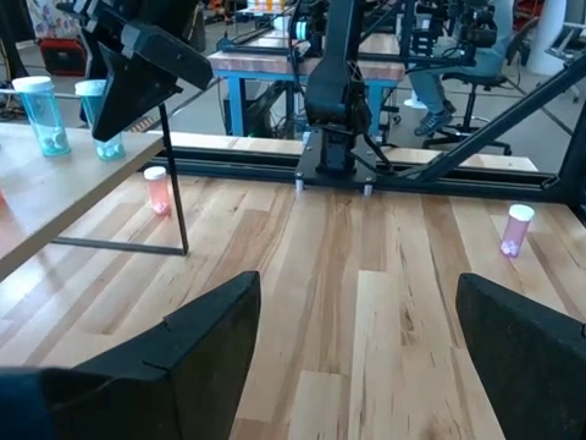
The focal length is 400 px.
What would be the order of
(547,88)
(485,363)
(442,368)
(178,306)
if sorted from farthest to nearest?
(547,88) > (178,306) > (442,368) > (485,363)

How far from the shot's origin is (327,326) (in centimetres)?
38.0

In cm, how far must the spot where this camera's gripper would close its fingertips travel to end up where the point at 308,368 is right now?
25.7

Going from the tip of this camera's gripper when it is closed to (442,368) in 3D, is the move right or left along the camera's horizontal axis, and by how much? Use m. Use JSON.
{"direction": "right", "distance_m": 0.111}

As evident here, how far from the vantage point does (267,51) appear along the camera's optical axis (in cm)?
165.0

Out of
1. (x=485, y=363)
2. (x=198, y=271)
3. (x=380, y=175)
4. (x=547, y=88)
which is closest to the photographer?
(x=485, y=363)

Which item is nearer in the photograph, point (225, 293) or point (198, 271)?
point (225, 293)

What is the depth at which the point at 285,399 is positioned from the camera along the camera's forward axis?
0.317m

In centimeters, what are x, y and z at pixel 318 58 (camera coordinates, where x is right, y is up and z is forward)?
(9.9, 61.7, 150.7)

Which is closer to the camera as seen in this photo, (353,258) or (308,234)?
(353,258)

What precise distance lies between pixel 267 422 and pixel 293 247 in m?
0.226

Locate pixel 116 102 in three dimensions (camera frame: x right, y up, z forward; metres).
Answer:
(-0.131, 0.088, 0.310)

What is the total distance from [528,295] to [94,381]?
462mm

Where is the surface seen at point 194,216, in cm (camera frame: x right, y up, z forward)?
(-13.2, 0.4, 55.6)

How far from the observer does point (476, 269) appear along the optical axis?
44.5 centimetres

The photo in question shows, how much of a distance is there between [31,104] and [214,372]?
36.1 cm

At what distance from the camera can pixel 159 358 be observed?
0.205 ft

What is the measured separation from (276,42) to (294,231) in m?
1.542

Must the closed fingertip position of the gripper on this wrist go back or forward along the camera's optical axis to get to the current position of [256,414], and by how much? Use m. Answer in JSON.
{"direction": "forward", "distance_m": 0.200}

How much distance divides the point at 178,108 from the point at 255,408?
3.526 metres

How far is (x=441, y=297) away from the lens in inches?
16.03

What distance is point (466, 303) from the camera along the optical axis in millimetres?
97

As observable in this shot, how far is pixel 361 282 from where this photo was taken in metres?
0.432

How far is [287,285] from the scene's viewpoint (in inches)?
17.03

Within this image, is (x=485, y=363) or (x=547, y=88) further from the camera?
(x=547, y=88)

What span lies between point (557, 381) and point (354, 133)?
54.2 centimetres

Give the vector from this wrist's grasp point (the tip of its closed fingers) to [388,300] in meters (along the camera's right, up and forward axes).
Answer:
(0.081, -0.064, 0.300)
